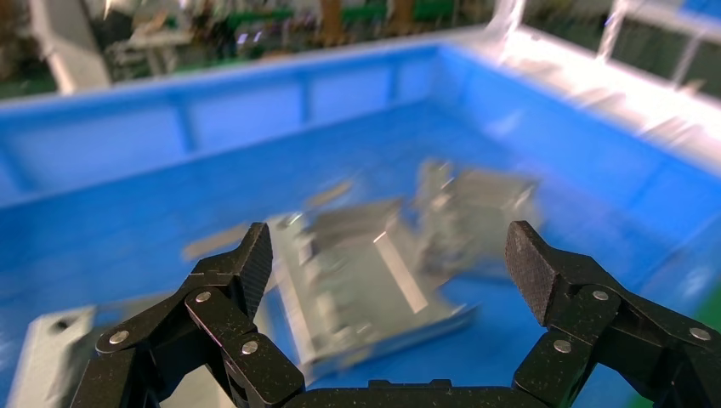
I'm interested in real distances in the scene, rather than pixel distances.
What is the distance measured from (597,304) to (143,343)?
11.9 cm

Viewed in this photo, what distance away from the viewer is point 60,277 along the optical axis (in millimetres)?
243

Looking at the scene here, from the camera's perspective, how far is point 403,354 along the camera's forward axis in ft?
0.713

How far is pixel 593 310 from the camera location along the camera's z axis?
97 mm

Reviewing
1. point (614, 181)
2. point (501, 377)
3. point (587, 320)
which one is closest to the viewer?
point (587, 320)

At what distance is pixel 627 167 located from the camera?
12.29 inches

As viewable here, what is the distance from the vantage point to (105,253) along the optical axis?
10.19 inches

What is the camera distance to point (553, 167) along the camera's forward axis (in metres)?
0.363

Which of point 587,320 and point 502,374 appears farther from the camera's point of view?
point 502,374

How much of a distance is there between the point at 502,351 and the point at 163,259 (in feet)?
0.758

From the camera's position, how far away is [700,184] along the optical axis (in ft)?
0.904

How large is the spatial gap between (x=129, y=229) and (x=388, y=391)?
27.4cm

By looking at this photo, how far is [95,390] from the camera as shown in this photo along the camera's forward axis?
7.8cm

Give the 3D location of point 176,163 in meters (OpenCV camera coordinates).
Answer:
(-0.170, -0.041, 0.338)

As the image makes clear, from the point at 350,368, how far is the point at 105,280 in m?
0.172

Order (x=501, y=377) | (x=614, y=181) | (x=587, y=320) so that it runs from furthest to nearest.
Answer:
(x=614, y=181) → (x=501, y=377) → (x=587, y=320)

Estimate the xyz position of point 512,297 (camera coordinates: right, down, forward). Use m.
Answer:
(0.102, 0.060, 0.249)

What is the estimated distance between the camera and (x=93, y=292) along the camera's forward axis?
23.5 centimetres

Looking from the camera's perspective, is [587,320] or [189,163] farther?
[189,163]

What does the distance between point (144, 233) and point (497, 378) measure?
0.853ft

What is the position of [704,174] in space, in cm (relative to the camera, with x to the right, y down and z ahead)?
(25.4, -2.5, 27.2)

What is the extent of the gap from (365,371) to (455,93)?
1.079 feet
